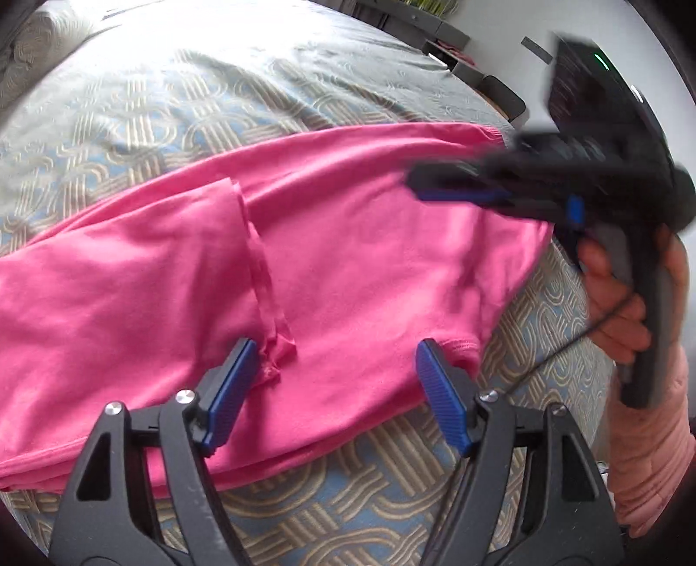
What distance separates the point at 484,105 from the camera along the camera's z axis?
48.2 centimetres

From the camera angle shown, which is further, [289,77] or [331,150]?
[289,77]

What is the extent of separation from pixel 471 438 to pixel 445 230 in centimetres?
14.8

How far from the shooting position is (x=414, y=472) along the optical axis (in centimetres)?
12.2

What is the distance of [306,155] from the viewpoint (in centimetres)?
18.9

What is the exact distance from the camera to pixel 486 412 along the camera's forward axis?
66mm

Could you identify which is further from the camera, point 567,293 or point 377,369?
point 567,293

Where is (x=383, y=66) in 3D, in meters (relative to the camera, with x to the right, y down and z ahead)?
(0.083, -0.388, 0.372)

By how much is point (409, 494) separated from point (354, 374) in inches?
3.43

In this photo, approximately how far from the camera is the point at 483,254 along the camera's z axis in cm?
18.0

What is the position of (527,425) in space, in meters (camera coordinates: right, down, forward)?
(0.061, 0.047, 0.060)

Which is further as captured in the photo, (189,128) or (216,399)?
(189,128)

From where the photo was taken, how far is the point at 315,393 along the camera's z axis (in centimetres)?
12.0

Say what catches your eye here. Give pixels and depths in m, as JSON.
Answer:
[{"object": "bright pink cotton pants", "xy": [331, 270], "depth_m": 0.150}, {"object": "blue-and-beige patterned bedspread", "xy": [244, 109], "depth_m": 0.205}]

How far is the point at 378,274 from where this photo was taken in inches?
6.13

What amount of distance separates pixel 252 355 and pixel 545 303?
28.6 cm

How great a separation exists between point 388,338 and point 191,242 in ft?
0.374

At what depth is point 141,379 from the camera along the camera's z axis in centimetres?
9.6
